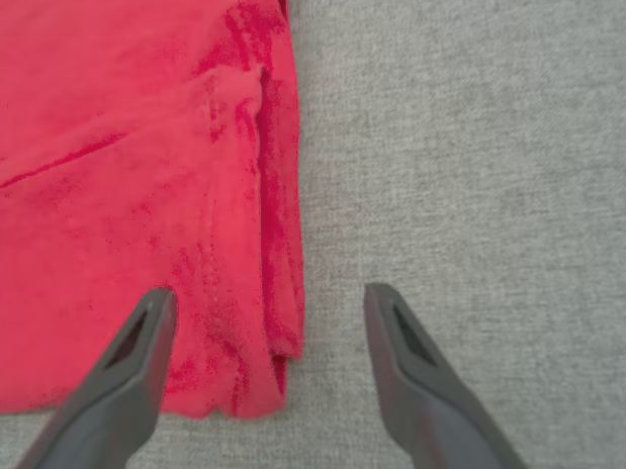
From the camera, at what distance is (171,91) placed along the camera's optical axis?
0.509 ft

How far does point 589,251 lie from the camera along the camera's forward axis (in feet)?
0.41

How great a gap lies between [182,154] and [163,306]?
0.06 metres

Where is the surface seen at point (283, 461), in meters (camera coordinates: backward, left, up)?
(-0.122, 0.007, -0.057)

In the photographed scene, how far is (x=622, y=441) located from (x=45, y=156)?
0.570 ft

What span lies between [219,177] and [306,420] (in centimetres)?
6.7

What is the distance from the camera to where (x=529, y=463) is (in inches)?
4.42

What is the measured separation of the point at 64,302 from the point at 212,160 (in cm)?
6.3

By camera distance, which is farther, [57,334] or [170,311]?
[57,334]

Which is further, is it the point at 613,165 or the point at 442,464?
the point at 613,165

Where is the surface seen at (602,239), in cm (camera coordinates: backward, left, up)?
(-12.5, -6.7, -0.1)

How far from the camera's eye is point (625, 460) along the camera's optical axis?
109 mm

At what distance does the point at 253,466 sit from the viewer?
4.85 inches

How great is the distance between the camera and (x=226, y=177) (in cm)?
13.0

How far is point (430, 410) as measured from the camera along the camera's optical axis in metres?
0.08

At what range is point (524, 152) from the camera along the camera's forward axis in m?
0.14

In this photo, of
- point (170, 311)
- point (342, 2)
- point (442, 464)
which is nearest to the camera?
point (442, 464)

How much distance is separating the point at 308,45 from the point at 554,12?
0.07 meters

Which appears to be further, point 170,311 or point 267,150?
point 267,150

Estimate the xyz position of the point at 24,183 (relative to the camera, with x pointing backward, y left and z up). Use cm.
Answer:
(-15.4, 9.3, 1.7)

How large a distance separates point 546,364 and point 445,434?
2.18 inches

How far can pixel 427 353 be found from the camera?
8.9 cm

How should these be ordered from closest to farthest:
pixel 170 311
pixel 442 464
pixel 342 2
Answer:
pixel 442 464 → pixel 170 311 → pixel 342 2
